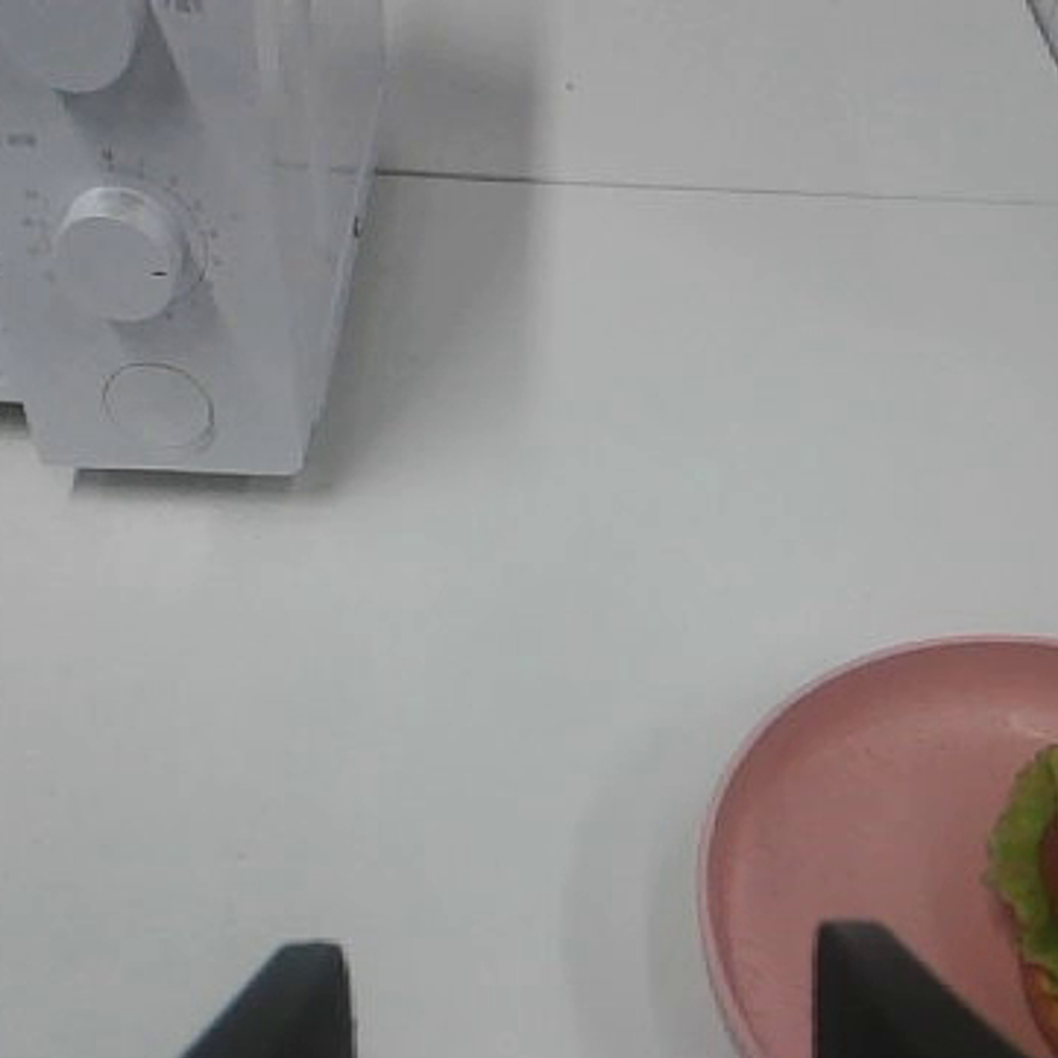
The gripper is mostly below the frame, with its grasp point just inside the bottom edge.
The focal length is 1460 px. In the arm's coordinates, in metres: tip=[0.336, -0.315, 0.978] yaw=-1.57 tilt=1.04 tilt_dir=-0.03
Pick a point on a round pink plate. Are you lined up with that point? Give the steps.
Round pink plate: at (860, 851)
Where the gripper would land if it went straight down: below the picture
Error right in the picture ≈ 0.105 m
Error up in the picture ≈ 0.167 m
Picture right, in the arm's axes = (cos(yaw), sin(yaw)) = (cos(-1.57), sin(-1.57)) = (0.001, -1.000)
Picture up, in the arm's axes = (-sin(yaw), cos(yaw)) = (1.000, 0.001)
Move = error right × picture right + error up × picture up = 0.105 × (0.001, -1.000) + 0.167 × (1.000, 0.001) = (0.167, -0.105) m
New position = tip + move = (0.336, -0.315) + (0.167, -0.105) = (0.503, -0.420) m
Length of the move = √(0.167² + (-0.105)²) = 0.197 m
Lined up (within 0.02 m)? 0.197 ≥ 0.02, so no
